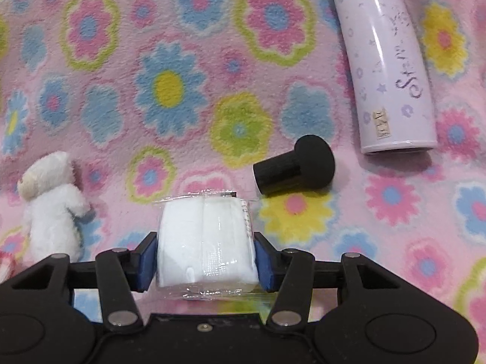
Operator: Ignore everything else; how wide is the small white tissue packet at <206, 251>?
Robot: ~1.8 inches.
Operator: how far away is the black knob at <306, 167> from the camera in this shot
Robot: ~6.9 inches.
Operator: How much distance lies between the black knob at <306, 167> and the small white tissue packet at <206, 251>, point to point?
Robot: ~3.6 inches.
